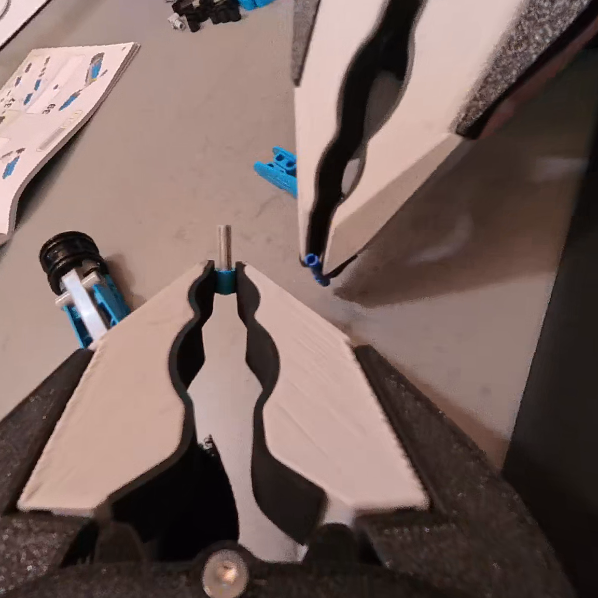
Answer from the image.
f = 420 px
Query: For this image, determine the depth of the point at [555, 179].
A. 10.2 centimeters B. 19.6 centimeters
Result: B
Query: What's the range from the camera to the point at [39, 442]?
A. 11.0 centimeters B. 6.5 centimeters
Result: B
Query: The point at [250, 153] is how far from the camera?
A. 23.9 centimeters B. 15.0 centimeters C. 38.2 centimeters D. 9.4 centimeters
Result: A
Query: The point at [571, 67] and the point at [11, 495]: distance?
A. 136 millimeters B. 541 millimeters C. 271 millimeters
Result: C
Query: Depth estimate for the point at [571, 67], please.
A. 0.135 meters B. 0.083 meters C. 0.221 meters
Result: C
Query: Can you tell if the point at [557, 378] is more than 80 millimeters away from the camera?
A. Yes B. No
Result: A
